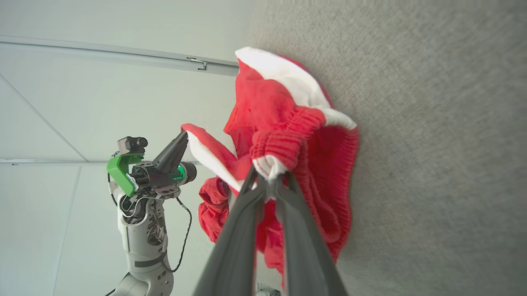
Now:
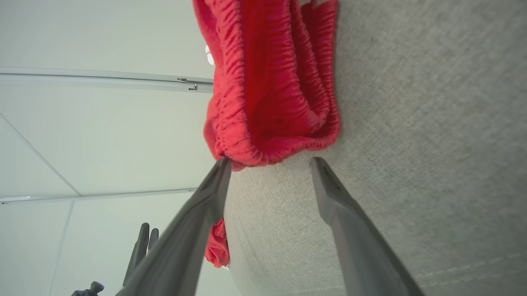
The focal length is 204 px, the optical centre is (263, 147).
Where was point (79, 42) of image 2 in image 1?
[87, 16]
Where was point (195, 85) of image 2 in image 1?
[204, 65]
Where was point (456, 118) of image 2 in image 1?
[441, 267]
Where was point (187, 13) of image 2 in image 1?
out of view
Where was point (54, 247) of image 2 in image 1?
[64, 208]
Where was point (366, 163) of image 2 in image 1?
[367, 251]
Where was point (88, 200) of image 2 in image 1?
[94, 165]
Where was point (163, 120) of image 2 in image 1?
[170, 97]
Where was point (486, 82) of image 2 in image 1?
[468, 260]
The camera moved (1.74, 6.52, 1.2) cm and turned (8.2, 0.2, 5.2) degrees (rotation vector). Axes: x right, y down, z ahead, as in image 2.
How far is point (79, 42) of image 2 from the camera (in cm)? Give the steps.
In image 1: (87, 16)
Lens distortion: too large to triangulate
Depth by eye ≈ 56.0 cm
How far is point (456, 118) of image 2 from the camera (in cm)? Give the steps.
In image 1: (441, 267)
Lens distortion: too large to triangulate
Depth by eye ≈ 6.5 cm
